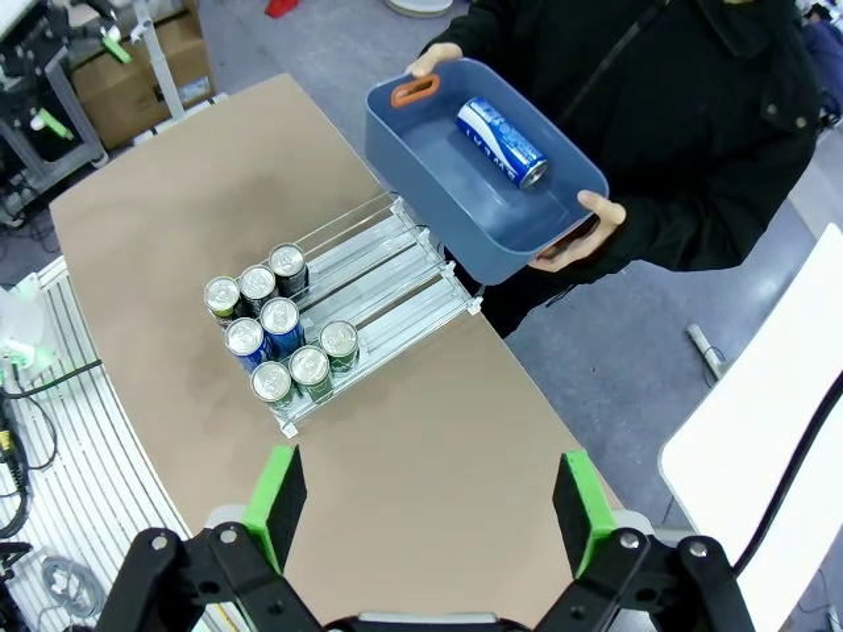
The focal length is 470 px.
**Question:** What's the minimum gripper opening that fits around the green can at 308,362?
**Answer:** 0.049 metres.

**Question:** Distance from the blue bin at 507,229 to the blue-and-white can at 514,154?
**Answer:** 0.099 metres.

**Question:** What is the depth value of the blue-and-white can at 514,154?
**Answer:** 0.570 metres.

